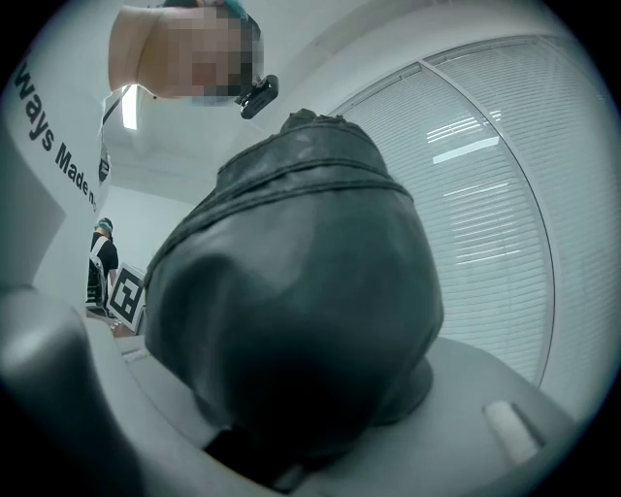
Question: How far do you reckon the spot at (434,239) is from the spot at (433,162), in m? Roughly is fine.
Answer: About 0.36 m.

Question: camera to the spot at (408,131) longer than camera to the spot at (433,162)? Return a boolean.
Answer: True

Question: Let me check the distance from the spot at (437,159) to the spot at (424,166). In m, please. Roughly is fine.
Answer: About 0.07 m.

